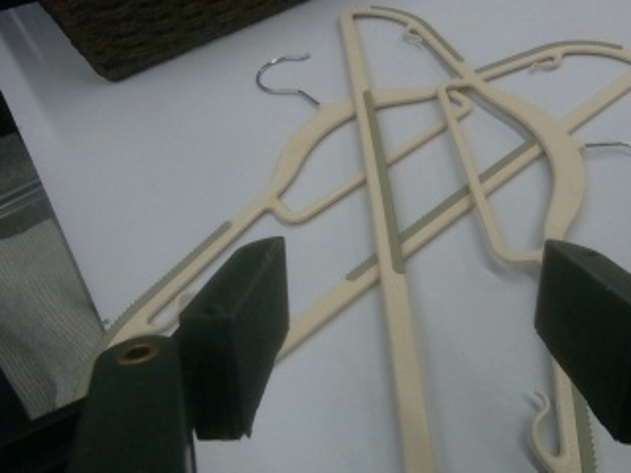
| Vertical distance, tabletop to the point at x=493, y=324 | 0.0 centimetres |
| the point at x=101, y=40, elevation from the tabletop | 3.2 centimetres |
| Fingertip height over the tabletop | 9.4 centimetres |
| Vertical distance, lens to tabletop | 18.8 centimetres |
